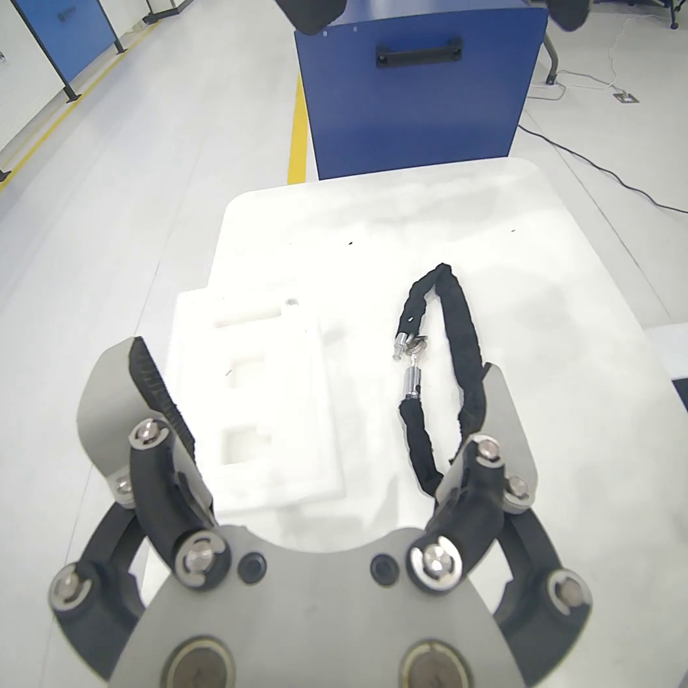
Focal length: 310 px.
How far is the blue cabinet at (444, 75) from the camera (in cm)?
53.4
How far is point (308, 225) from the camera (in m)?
0.56
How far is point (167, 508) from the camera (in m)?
0.07
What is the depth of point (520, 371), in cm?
36.3
